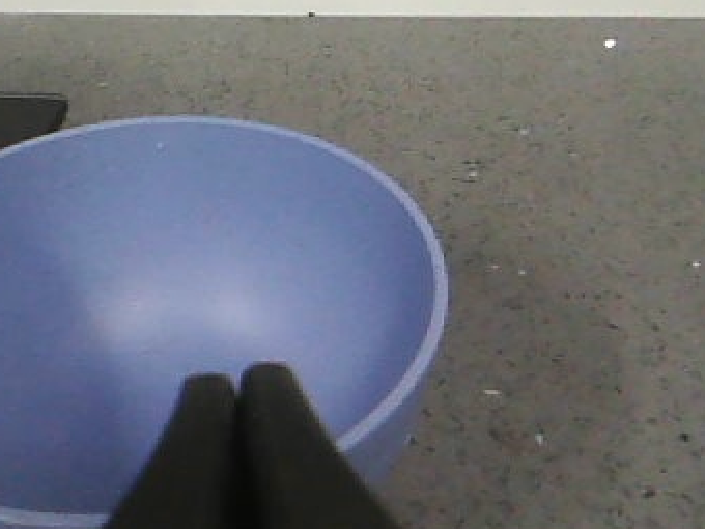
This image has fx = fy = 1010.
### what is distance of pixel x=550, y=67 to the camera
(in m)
Somewhere near 0.481 meters.

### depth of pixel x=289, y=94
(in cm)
It's roughly 46.4 centimeters from the lens.

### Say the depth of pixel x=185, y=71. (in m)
Roughly 0.482 meters from the viewpoint.

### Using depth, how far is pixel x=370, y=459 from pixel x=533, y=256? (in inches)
Best guess: 6.9 inches.

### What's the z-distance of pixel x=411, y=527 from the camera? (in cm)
Somewhere near 27.8 centimeters.

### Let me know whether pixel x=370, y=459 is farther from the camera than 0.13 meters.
Yes.

